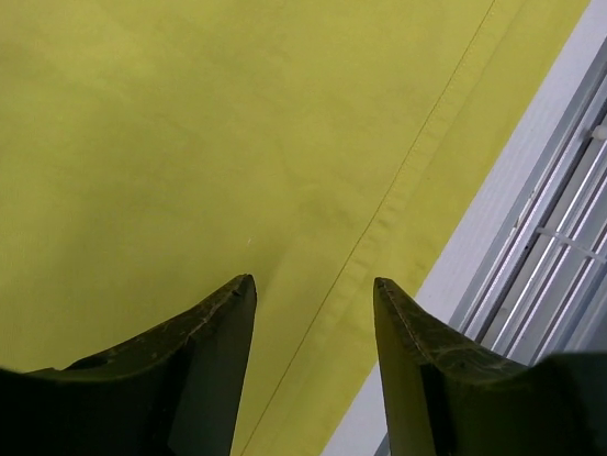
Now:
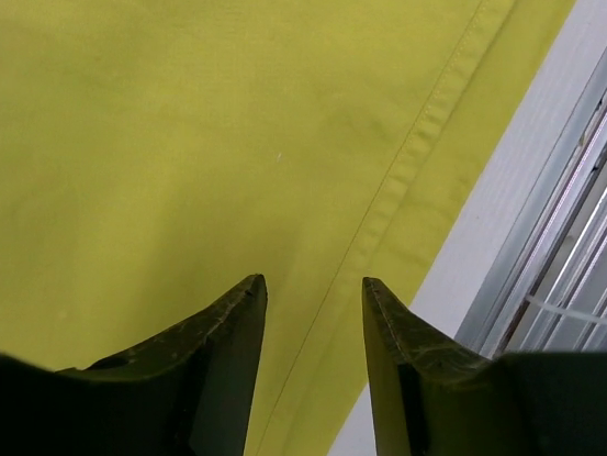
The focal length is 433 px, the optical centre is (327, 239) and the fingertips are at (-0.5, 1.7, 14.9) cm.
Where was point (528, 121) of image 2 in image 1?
[477, 209]
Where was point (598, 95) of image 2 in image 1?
[533, 185]
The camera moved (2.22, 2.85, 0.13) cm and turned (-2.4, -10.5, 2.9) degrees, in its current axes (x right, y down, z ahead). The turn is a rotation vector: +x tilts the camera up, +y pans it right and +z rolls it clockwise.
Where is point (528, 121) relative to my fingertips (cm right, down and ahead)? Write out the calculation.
Match in image 1: (477, 209)
Lens distortion: small
Corrected for the turn = (477, 209) rotated by (2.4, 10.5, -2.9) degrees = (572, 177)
Shift in y = 177 - 121 = 56 px
Pixels from centre = 177 - 239 = -62 px
Depth = (focal length × move down - pixels from centre × move ahead) / shift = (433 × 2.85 - (-62) × 0.13) / 56 = (1234.05 - (-8.06)) / 56 = 1242.11 / 56 = 22.2 cm
Right of the camera ≈ 10.4 cm
Down from the camera ≈ -6.1 cm
From the fingertips = (right, down, depth) - fingertips = (10.4, -6.1, 22.2) - (-0.5, 1.7, 14.9) = (10.9, -7.8, 7.3) cm
If I closed now, would that point be between the fingertips? no
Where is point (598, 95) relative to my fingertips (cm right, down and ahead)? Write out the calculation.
Match in image 1: (533, 185)
Lens distortion: small
Corrected for the turn = (533, 185) rotated by (2.4, 10.5, -2.9) degrees = (639, 145)
Shift in y = 145 - 95 = 50 px
Pixels from centre = 145 - 239 = -94 px
Depth = (focal length × move down - pixels from centre × move ahead) / shift = (433 × 2.85 - (-94) × 0.13) / 50 = (1234.05 - (-12.22)) / 50 = 1246.27 / 50 = 24.9 cm
Right of the camera ≈ 15.9 cm
Down from the camera ≈ -8.4 cm
From the fingertips = (right, down, depth) - fingertips = (15.9, -8.4, 24.9) - (-0.5, 1.7, 14.9) = (16.4, -10.1, 10.0) cm
If I closed now, would that point be between the fingertips? no
